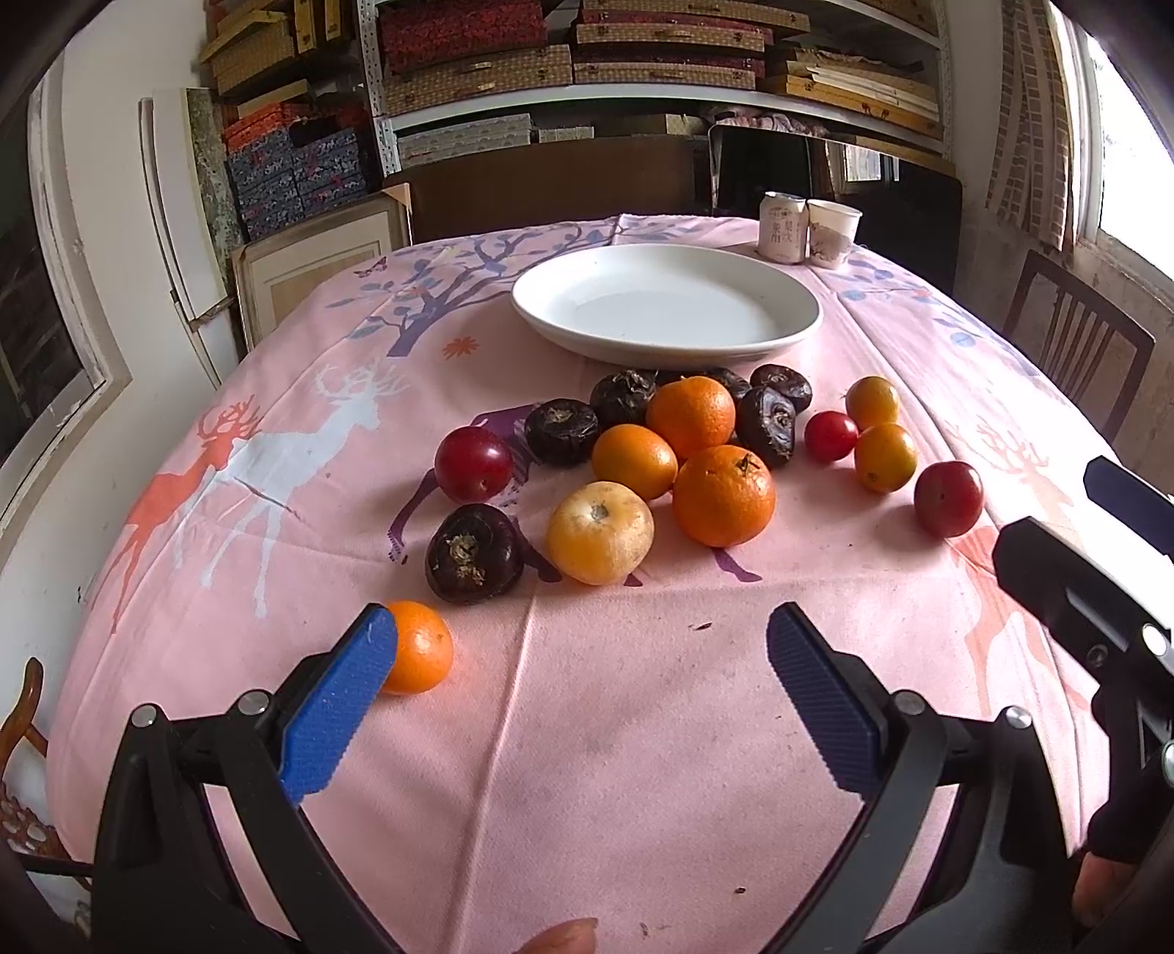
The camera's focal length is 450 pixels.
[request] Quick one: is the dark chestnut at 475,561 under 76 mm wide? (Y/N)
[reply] Y
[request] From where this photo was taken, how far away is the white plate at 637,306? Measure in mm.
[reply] 376
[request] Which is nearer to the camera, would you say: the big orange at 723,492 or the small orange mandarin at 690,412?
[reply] big orange
